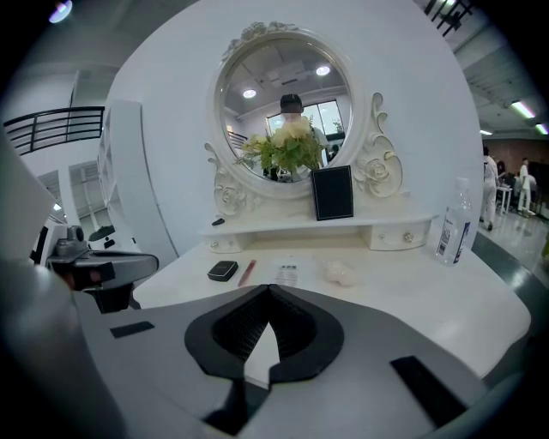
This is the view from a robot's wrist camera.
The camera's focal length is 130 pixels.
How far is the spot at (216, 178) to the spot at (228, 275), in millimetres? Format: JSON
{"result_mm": 373}

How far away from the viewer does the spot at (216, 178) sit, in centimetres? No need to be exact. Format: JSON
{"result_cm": 48}

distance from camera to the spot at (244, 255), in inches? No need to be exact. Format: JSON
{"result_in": 16}

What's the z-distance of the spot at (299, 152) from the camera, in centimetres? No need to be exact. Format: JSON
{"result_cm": 27}

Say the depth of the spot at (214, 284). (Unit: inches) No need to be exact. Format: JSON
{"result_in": 12}

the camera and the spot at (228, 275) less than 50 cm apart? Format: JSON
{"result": true}

